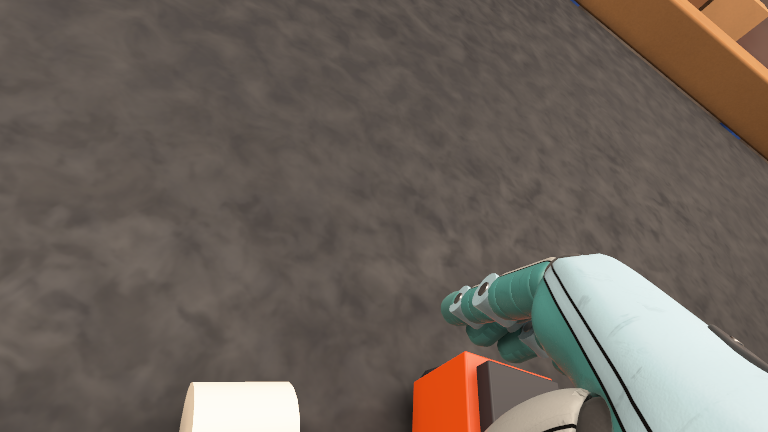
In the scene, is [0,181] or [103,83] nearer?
[0,181]

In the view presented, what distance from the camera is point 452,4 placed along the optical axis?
930mm

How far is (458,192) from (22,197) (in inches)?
18.56

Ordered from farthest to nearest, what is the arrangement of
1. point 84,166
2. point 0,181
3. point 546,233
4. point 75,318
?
point 546,233
point 84,166
point 0,181
point 75,318

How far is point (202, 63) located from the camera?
1.701ft

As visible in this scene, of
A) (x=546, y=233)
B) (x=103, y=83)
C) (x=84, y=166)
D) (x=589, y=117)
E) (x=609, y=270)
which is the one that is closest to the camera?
(x=609, y=270)

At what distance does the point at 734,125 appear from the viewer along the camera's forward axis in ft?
4.60

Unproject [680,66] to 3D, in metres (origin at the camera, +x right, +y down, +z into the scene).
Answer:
(0.907, -0.457, 1.357)

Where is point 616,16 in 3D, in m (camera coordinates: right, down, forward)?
(0.701, -0.601, 1.337)

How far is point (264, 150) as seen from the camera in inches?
19.46

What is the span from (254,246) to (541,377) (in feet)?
0.92

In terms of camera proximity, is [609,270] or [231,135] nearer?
[609,270]

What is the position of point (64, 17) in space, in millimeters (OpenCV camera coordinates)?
(-333, -207, 462)

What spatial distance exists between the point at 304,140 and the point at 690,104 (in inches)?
53.36

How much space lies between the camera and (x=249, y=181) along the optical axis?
1.521ft

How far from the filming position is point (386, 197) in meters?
0.55

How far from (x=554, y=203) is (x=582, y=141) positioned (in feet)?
0.79

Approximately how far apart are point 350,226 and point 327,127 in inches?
5.67

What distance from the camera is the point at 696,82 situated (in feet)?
4.49

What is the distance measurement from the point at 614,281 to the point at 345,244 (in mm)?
382

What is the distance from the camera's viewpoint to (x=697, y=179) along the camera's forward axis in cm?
106.4

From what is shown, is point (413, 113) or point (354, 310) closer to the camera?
point (354, 310)

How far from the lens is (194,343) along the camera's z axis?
0.36 meters
